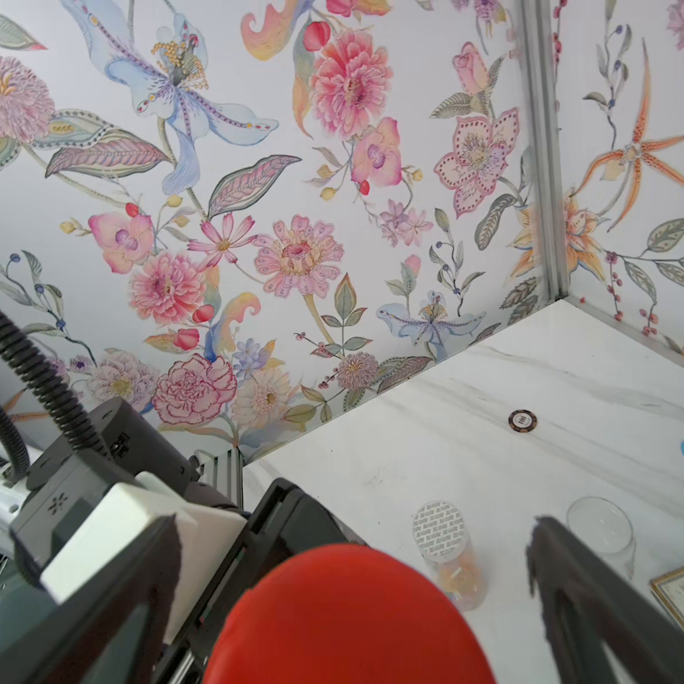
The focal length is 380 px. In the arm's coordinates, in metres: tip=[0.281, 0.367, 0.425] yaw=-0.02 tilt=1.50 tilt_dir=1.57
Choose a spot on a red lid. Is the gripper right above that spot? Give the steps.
Red lid: at (347, 617)
Spot straight below the gripper: below the image
Offset right in the image ≈ -0.001 m
Offset up in the image ≈ -0.016 m, after correcting for the viewing angle (in raw pixels, the point is above the landing spot)
Image right, in the arm's axes = (cos(yaw), sin(yaw)) = (cos(-0.02), sin(-0.02)) = (1.000, -0.020)
Image up, in the arm's axes = (-sin(yaw), cos(yaw)) = (0.020, 1.000)
Move = offset right × image right + offset up × image up = -0.001 × (1.000, -0.020) + (-0.016) × (0.020, 1.000) = (-0.001, -0.016) m
New position = tip + move = (0.281, 0.367) + (-0.001, -0.016) = (0.280, 0.351) m
Length of the move = √((-0.001)² + (-0.016)²) = 0.016 m
Lined up (within 0.02 m)? 0.016 < 0.02, so yes
